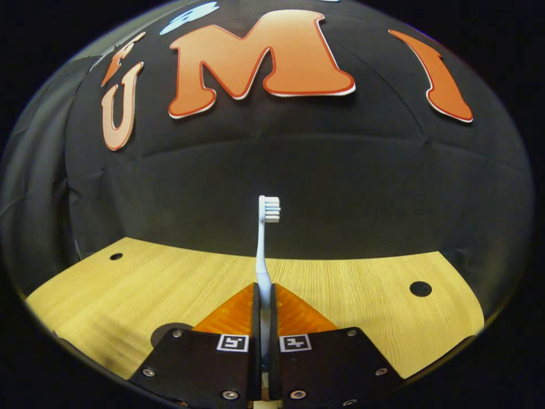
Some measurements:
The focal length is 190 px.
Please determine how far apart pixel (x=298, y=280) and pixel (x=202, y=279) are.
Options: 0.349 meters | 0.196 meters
0.196 meters
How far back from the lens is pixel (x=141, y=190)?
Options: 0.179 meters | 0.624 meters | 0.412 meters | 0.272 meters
0.412 meters
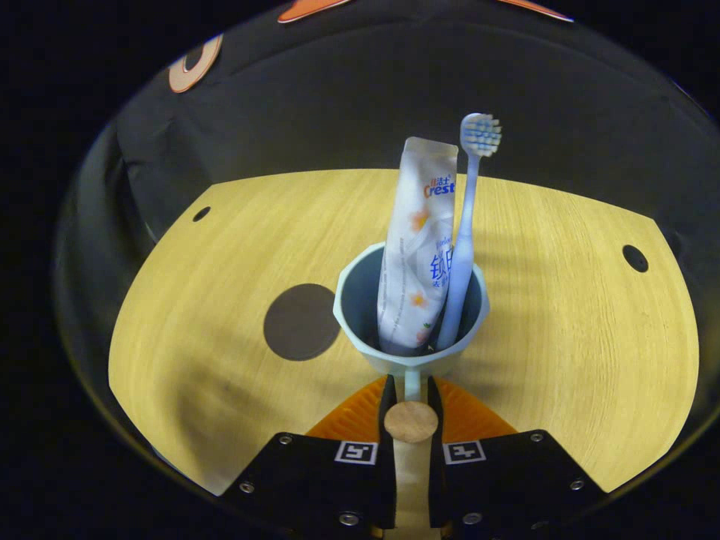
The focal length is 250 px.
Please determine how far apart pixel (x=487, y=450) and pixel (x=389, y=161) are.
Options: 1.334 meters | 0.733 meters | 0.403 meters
0.403 meters
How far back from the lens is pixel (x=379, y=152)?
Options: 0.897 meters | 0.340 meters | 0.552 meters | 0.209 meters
0.340 meters
